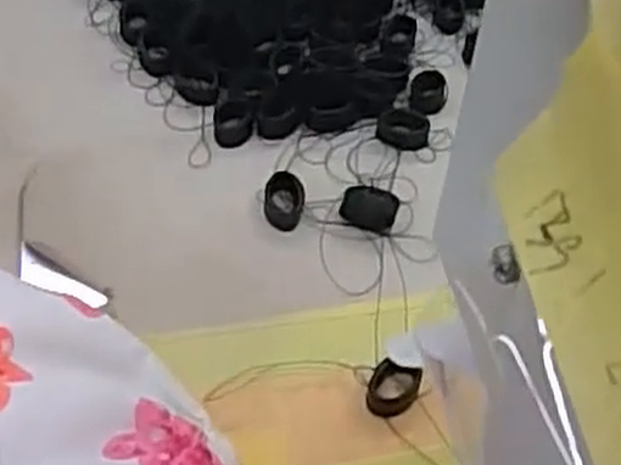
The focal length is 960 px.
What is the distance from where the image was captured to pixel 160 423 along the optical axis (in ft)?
0.80

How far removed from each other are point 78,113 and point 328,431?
0.537 ft

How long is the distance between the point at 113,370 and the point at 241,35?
187mm

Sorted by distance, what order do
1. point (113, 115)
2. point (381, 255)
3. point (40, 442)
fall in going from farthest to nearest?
point (113, 115) → point (381, 255) → point (40, 442)

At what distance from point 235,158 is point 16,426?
16.4cm

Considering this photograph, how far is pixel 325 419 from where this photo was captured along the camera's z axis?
1.017 feet

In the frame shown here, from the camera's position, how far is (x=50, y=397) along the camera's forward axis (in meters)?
0.24

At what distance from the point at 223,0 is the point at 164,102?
0.170ft

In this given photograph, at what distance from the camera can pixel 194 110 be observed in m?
0.39

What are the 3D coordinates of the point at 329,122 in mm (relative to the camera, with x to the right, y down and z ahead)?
(7, -44, 380)

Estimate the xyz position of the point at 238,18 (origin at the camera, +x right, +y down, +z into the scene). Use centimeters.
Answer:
(-3.0, -8.9, 40.0)

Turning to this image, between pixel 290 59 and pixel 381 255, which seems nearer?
pixel 381 255

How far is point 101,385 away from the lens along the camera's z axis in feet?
0.82

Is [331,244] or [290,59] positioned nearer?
[331,244]

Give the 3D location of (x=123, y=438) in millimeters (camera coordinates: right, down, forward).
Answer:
(-44, 49, 238)

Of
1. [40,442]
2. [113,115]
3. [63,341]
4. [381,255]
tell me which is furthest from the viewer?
[113,115]

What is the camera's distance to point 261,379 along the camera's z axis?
0.31 meters

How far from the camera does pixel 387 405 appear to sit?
309mm

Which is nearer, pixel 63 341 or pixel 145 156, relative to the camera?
pixel 63 341

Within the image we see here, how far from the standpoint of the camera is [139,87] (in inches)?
15.51

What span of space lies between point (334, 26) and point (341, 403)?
0.18 m

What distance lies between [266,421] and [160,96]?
14.8cm

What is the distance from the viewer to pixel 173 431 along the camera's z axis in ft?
0.81
